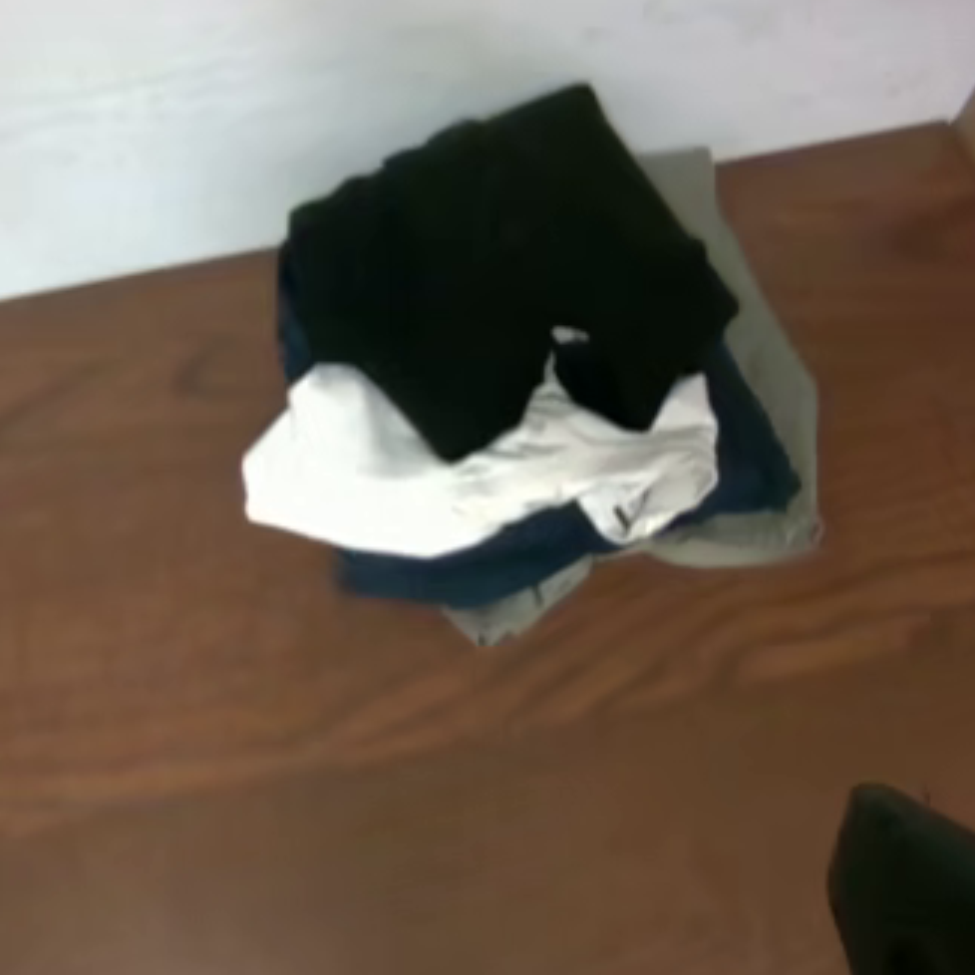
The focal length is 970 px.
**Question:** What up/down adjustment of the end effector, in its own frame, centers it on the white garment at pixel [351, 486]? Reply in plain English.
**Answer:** It's 13.2 cm down in the gripper's frame.

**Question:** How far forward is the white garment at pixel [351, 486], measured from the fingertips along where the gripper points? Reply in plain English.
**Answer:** Estimated 40.5 cm.

